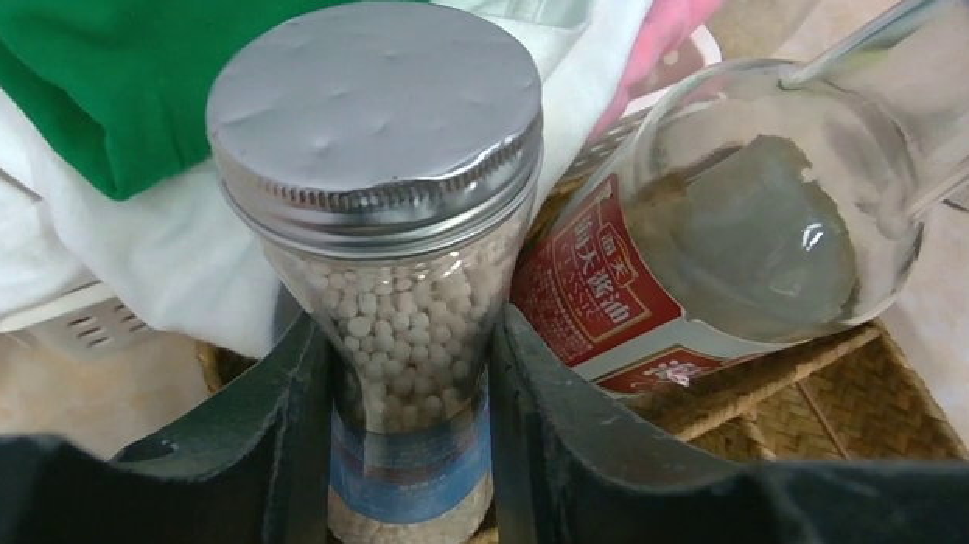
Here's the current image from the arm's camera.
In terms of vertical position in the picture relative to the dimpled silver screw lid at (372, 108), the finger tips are further down.
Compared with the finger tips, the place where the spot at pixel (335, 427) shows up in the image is lower.
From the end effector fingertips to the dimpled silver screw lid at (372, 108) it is 2.5 in.
